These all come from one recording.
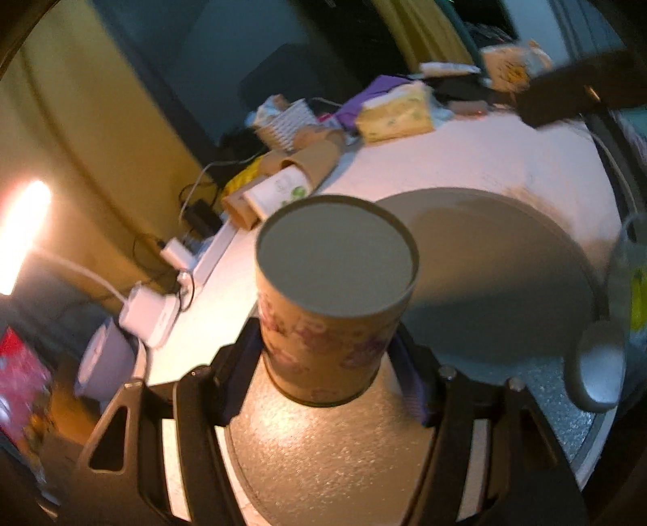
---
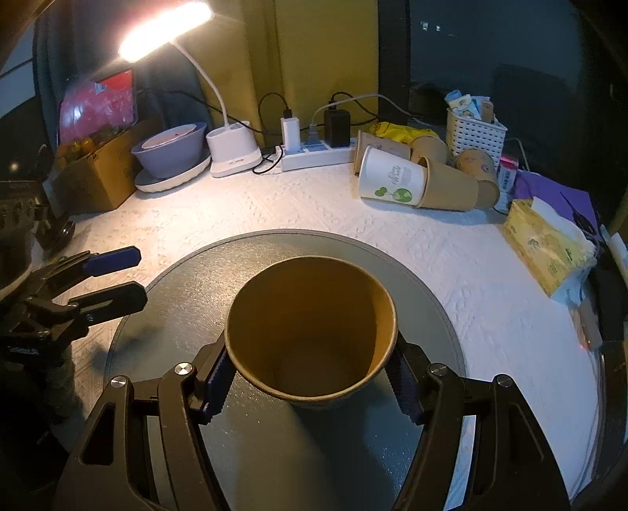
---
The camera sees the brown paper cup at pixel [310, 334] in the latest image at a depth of 0.149 m.
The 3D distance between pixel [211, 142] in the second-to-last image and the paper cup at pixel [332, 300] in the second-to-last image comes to 0.548 m.
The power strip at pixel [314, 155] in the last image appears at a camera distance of 0.395 m.
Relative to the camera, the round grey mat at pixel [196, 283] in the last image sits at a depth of 0.226 m.
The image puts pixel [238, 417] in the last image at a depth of 0.134 m.
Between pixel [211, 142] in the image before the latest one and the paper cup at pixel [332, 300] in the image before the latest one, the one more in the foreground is the paper cup at pixel [332, 300] in the image before the latest one.
